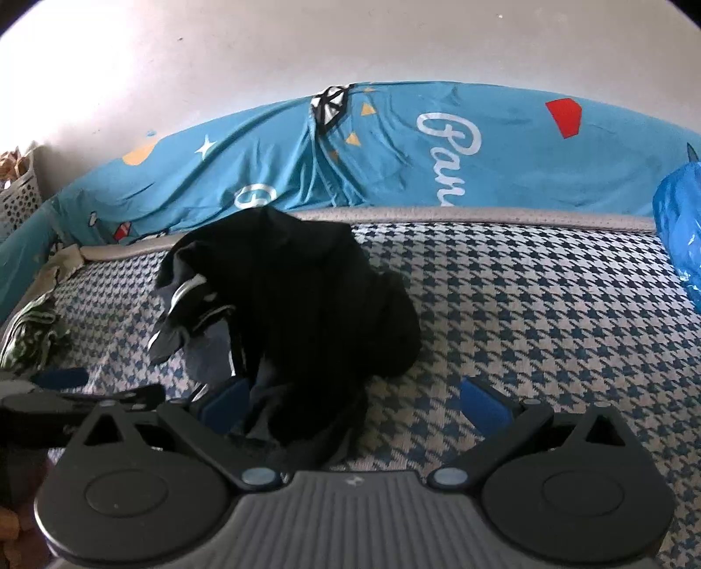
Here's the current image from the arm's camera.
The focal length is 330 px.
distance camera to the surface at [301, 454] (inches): 8.6
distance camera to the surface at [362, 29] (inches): 14.2
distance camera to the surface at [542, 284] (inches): 12.0
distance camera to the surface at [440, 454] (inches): 8.5
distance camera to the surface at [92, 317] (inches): 16.0
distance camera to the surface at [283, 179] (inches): 17.3
